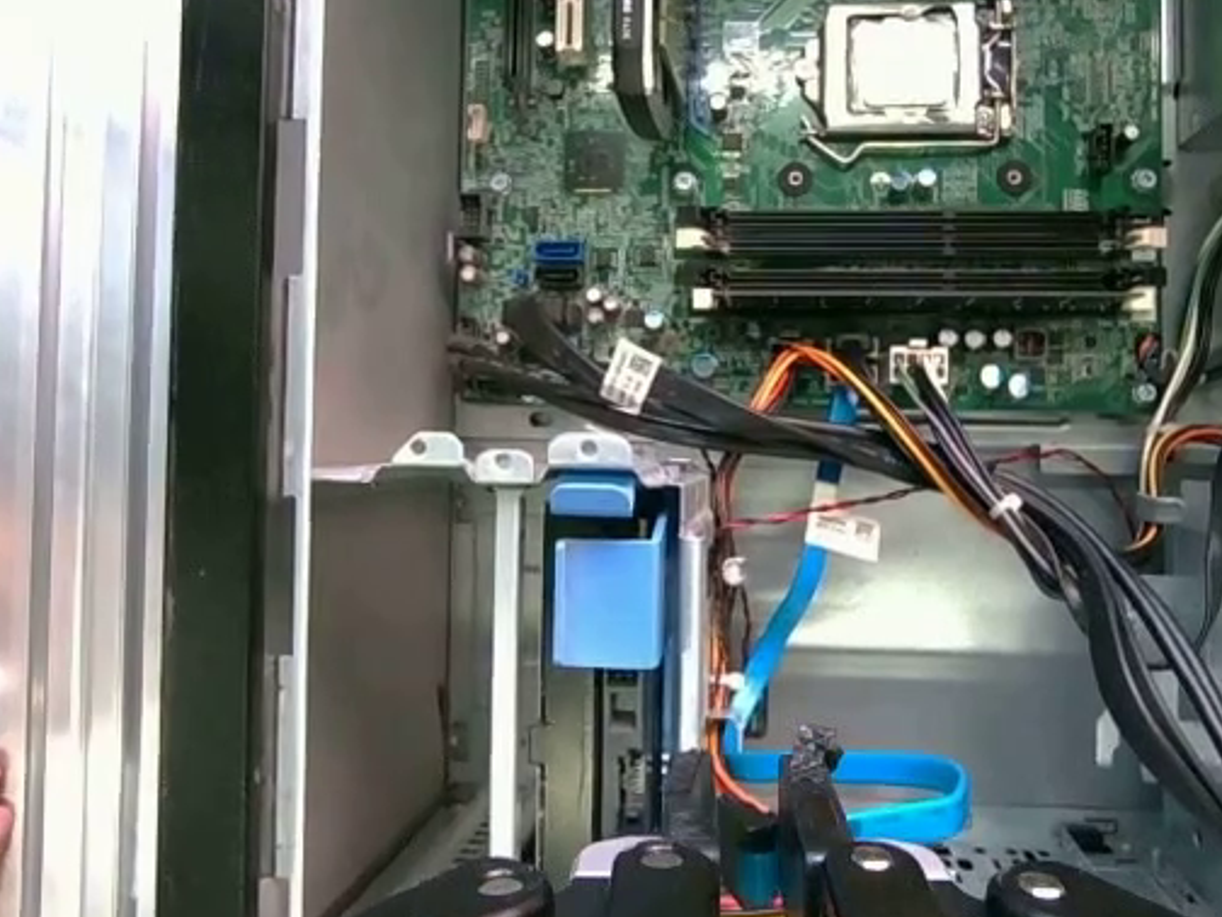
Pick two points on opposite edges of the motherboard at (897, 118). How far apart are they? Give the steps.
True size ≈ 24.0 cm
Opposite edges: (466, 118), (1160, 118)
Size in pixels = 1160 − 466 = 694 px
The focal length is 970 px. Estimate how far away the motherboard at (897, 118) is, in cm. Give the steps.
Depth = focal length × true size ÷ size in pixels = 970 × 24.0 ÷ 694 = 33.5 cm
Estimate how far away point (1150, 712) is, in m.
0.22
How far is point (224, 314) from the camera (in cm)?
18.6
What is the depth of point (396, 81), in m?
0.29
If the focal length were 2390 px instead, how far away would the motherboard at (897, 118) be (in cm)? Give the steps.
Depth = focal length × true size ÷ size in pixels = 2390 × 24.0 ÷ 694 = 82.7 cm
